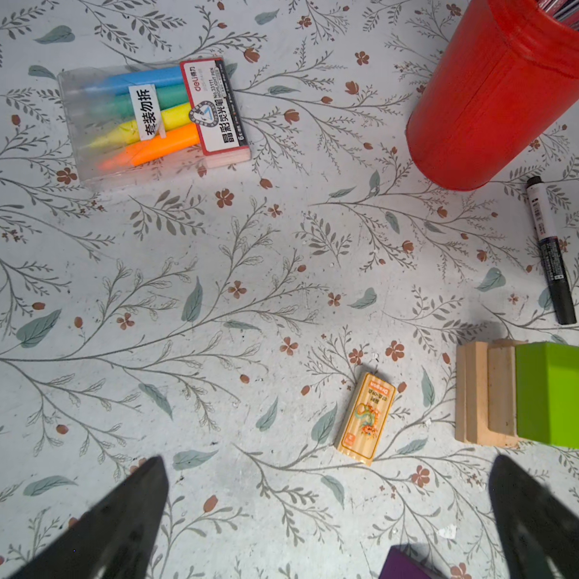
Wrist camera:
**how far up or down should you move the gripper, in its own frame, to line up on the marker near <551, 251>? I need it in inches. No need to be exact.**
Down: 1 inch

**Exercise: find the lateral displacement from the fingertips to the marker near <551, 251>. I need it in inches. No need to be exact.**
Right: 9 inches

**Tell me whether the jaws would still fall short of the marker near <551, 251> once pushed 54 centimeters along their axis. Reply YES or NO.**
NO

